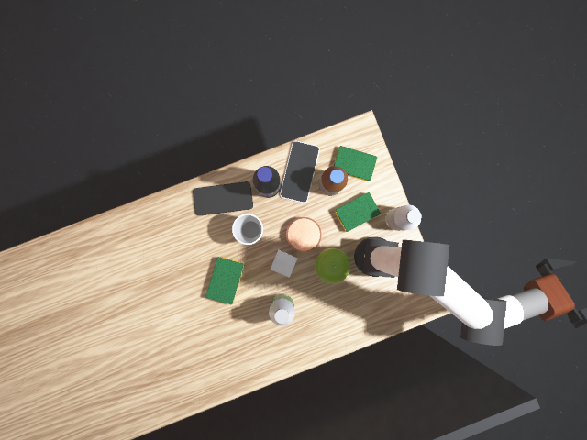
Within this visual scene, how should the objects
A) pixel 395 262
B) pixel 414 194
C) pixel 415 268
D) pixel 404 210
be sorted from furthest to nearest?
pixel 414 194, pixel 404 210, pixel 395 262, pixel 415 268

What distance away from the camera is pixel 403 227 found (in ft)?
3.716

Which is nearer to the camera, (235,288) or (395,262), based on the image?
(395,262)

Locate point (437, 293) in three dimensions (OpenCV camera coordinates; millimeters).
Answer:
(215, 111, 762)

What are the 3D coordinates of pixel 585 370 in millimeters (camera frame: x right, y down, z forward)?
(1236, 638, 2149)

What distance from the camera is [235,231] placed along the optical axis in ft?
3.788

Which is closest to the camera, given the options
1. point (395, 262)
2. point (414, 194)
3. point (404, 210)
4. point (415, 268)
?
point (415, 268)

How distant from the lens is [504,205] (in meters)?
2.166

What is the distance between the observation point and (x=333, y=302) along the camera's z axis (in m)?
1.245

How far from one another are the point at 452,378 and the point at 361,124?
0.643m

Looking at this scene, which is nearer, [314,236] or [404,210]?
[404,210]

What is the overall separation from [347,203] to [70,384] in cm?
79.9

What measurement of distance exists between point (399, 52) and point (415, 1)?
236 millimetres

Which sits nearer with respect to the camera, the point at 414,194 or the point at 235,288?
the point at 235,288

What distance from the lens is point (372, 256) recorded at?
1.102 m

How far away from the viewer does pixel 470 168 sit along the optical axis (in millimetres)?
2169

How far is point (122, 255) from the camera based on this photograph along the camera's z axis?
1.240m

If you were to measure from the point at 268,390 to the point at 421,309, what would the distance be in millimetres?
654

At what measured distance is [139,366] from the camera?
1.232m

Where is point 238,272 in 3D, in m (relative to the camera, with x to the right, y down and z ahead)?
(-0.131, 0.126, 1.217)

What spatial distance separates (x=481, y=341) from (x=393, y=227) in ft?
1.225

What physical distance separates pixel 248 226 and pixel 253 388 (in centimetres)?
39.3

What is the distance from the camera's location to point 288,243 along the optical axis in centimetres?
124.8
